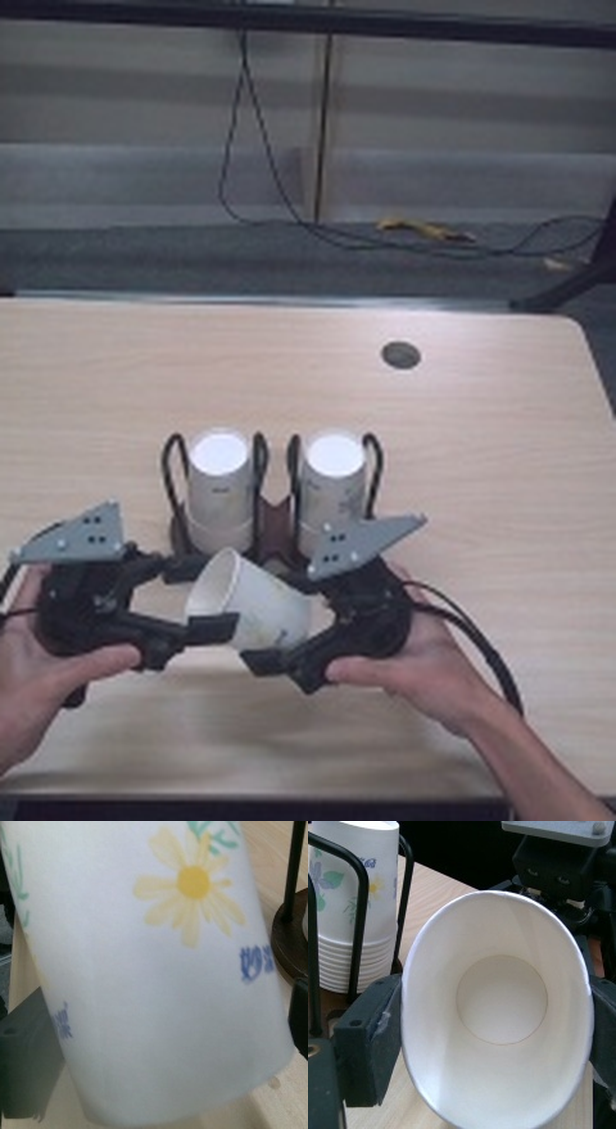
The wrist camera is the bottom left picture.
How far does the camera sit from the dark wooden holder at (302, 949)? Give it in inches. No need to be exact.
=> around 7in
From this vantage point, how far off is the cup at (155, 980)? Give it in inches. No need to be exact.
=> around 3in
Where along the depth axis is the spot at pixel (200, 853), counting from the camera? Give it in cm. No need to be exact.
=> around 7cm
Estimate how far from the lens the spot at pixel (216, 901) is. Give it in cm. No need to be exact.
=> around 7cm
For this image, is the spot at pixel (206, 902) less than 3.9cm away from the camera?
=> no
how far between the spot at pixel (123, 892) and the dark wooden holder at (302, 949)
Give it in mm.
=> around 152mm
